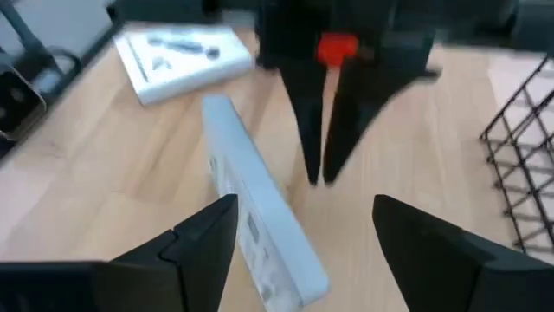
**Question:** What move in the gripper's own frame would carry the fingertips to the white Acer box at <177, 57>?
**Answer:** Left by 0.109 meters, up by 0.051 meters, forward by 0.197 meters.

